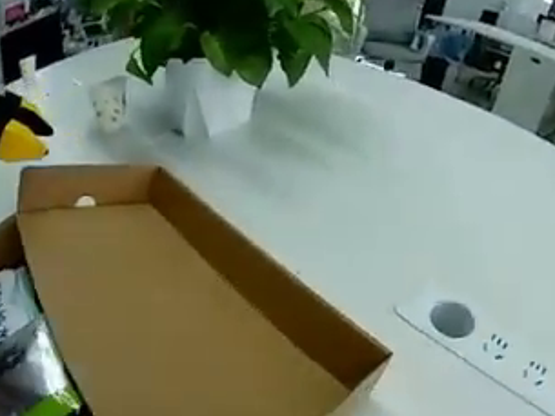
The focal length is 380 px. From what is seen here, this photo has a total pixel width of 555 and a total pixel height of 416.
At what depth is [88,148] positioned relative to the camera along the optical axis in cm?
57.6

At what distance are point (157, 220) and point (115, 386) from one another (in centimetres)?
20.7

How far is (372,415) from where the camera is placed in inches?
9.09

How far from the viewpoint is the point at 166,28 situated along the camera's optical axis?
0.397 meters

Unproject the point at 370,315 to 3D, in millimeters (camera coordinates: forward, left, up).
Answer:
(305, -76, -90)

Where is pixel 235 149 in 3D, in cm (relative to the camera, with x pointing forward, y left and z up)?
(54.3, 6.2, 8.3)

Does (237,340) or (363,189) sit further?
(363,189)

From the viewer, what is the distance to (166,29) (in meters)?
0.397

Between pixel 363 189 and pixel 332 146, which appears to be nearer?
pixel 363 189

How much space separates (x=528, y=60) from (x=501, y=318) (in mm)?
2768

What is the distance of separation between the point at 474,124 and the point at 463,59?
3.508 m

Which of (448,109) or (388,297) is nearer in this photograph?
(388,297)

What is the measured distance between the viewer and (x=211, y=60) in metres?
0.425

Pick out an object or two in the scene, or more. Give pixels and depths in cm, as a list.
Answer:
- table (530, 227): 40.7 cm
- recessed socket strip (548, 373): 23.9 cm

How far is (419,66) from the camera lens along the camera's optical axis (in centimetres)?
320.6

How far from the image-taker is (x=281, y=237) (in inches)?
15.30

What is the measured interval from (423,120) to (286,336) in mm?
537

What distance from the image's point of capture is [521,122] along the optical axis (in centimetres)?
246.1
